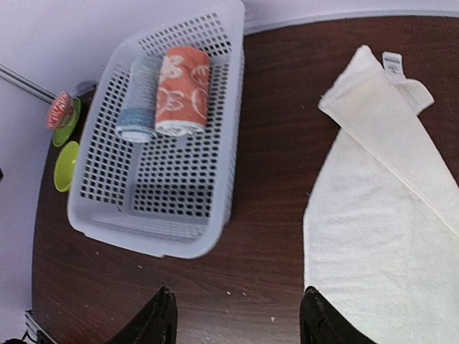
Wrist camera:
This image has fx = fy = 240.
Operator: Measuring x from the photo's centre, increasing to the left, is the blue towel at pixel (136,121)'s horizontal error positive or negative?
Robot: positive
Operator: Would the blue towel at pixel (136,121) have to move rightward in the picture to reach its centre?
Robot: yes
